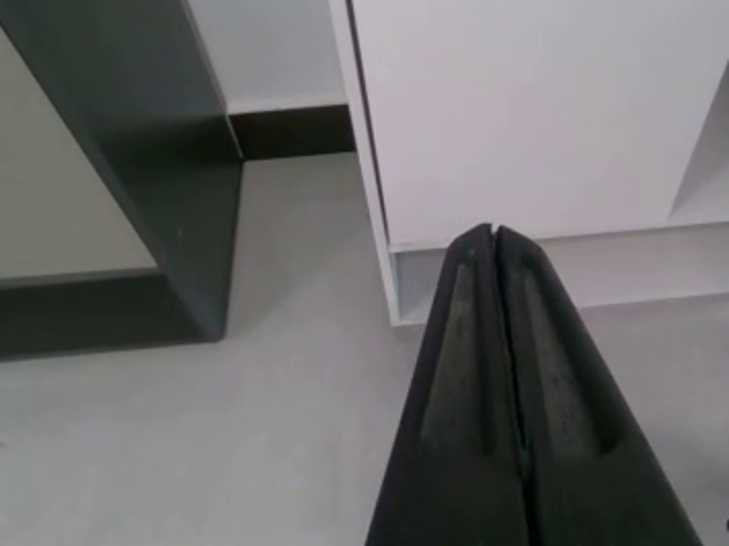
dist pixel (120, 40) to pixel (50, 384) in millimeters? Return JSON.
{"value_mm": 347}
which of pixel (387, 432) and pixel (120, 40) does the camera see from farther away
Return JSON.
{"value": "pixel (387, 432)"}
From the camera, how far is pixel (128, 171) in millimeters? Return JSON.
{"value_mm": 518}
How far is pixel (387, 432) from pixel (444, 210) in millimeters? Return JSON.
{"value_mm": 216}
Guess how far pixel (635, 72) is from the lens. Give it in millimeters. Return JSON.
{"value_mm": 422}
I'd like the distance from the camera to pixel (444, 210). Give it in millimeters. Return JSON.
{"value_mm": 532}
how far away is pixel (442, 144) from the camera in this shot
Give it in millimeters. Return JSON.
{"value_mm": 473}
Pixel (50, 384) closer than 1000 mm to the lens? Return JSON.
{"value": true}
